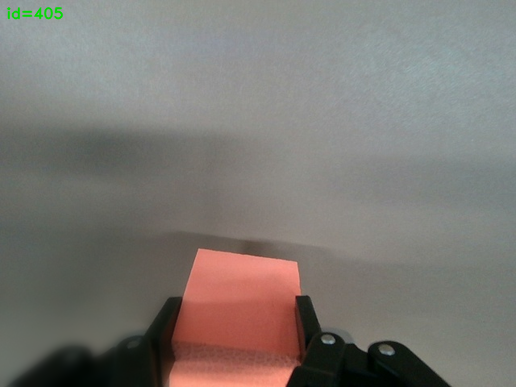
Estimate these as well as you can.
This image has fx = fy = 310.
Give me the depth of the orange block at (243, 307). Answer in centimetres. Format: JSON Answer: {"value_cm": 14.0}
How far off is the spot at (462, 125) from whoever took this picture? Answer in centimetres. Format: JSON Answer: {"value_cm": 20.1}
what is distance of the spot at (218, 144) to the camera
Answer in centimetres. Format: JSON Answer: {"value_cm": 21.3}
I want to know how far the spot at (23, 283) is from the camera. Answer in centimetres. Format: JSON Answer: {"value_cm": 25.0}
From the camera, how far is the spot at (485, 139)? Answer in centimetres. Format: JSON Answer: {"value_cm": 20.3}
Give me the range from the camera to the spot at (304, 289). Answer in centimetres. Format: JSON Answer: {"value_cm": 23.6}
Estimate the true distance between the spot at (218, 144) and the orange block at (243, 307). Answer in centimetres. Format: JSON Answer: {"value_cm": 11.4}
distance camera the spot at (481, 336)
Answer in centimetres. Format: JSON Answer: {"value_cm": 23.9}
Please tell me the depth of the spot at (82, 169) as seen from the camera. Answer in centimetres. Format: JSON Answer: {"value_cm": 22.3}
